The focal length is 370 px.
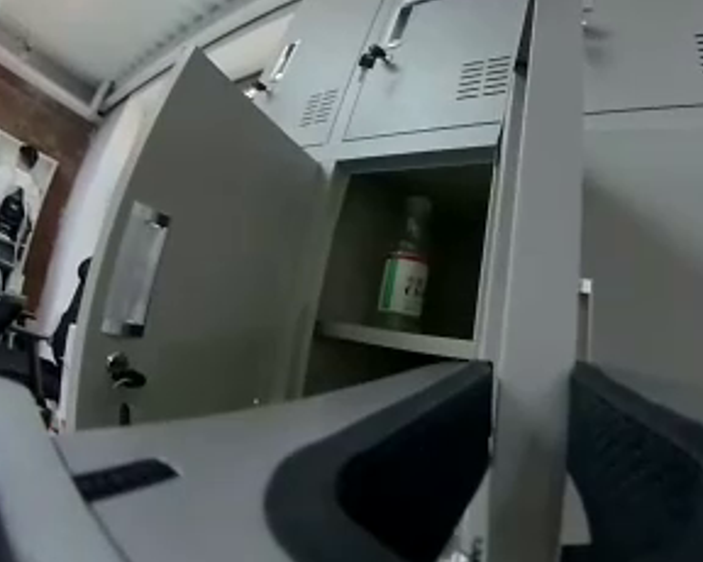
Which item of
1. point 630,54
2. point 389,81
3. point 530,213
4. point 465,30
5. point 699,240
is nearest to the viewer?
point 530,213

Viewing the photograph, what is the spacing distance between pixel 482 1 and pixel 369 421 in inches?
22.00

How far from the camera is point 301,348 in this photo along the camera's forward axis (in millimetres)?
491

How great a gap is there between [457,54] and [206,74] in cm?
30.1

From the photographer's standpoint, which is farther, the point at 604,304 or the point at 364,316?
the point at 364,316

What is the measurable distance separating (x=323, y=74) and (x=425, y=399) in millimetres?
634

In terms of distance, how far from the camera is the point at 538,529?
99 mm

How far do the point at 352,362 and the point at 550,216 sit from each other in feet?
1.566

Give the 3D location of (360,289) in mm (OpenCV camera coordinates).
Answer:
(12, 12, 553)

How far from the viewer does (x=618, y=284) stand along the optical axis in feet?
0.806

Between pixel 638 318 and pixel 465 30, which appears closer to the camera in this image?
pixel 638 318

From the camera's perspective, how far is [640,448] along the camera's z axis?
0.066 m

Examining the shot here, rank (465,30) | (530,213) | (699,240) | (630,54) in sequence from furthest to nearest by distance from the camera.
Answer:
(465,30) → (630,54) → (699,240) → (530,213)

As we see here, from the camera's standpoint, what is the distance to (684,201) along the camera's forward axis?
212 millimetres

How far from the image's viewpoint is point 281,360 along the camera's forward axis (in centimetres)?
49.7

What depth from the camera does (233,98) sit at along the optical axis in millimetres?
378

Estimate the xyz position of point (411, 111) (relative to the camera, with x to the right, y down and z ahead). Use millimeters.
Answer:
(64, -214, 443)

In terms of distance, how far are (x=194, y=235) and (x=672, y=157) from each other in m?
0.452

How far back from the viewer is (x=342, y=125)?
524 millimetres

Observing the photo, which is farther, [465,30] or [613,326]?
[465,30]

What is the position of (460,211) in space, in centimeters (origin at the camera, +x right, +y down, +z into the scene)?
(16.1, -10.4, 54.8)

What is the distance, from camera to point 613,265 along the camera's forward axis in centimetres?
25.0

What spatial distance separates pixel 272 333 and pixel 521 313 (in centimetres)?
42.2
